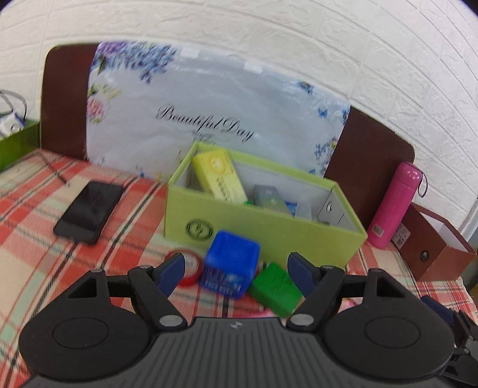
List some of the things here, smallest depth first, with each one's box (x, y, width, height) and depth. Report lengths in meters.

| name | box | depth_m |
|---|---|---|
| blue cube | [200, 231, 60, 67] | 0.224 |
| green block | [248, 263, 54, 54] | 0.252 |
| red round object | [165, 249, 38, 38] | 0.254 |
| black smartphone | [53, 181, 72, 64] | 0.261 |
| light green box | [165, 142, 202, 126] | 0.268 |
| white floral sheet | [87, 41, 263, 140] | 0.342 |
| yellow box | [191, 149, 57, 54] | 0.343 |
| pink bottle | [367, 162, 55, 87] | 0.352 |

